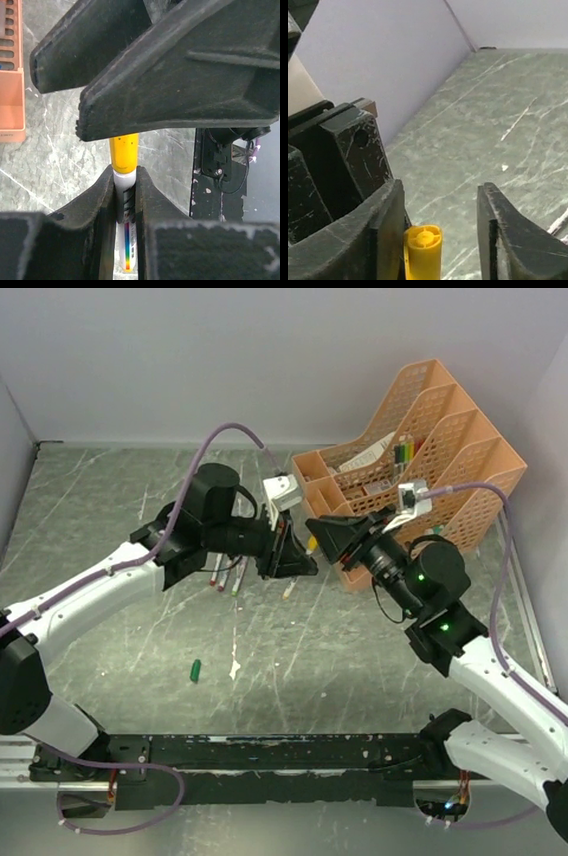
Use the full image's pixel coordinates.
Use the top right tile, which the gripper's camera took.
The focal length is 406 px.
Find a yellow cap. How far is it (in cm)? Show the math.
Pixel: (424, 268)
Endpoints: (406, 269), (440, 269)
Apparent size = 440 - 406 = 34 px
Actual size ≈ 1.2 cm
Depth = focal length · actual size / apparent size = 406 · 1.2 / 34 = 14.3 cm
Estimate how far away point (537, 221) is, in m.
0.528
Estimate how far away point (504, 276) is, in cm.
8.2
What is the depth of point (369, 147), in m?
0.173
